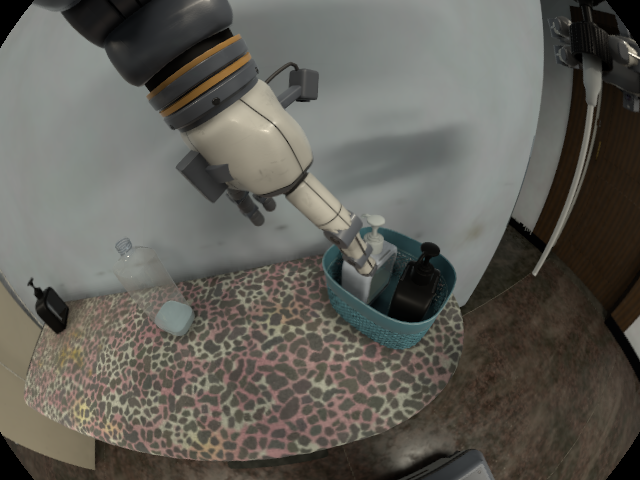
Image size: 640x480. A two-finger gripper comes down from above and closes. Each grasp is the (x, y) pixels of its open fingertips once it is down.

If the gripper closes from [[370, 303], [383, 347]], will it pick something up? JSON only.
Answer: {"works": true}

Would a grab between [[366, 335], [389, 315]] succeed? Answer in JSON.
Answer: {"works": true}

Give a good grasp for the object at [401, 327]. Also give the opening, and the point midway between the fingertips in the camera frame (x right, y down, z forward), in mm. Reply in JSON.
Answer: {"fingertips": [[353, 330], [365, 298]], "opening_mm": 58, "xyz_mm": [57, 104, 302]}

